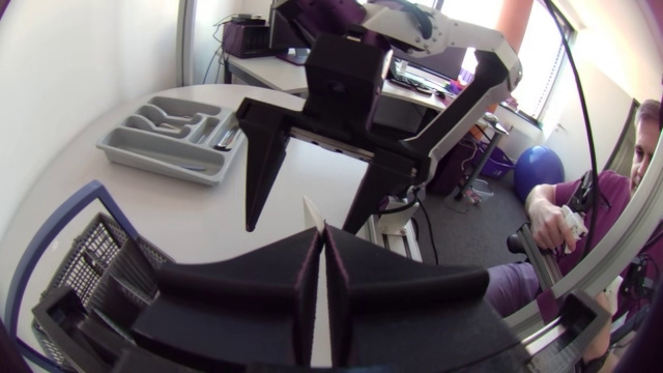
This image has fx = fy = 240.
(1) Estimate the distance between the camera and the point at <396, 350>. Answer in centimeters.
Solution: 2.9 centimeters
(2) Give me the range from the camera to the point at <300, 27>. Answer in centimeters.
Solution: 16.3 centimeters
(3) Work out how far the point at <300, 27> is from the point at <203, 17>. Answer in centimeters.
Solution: 142.2 centimeters
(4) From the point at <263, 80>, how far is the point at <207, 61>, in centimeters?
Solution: 67.5 centimeters
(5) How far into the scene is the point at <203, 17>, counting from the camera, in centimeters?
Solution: 108.5 centimeters
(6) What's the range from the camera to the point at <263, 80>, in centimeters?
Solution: 98.6 centimeters
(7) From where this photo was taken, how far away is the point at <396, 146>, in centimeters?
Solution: 16.9 centimeters
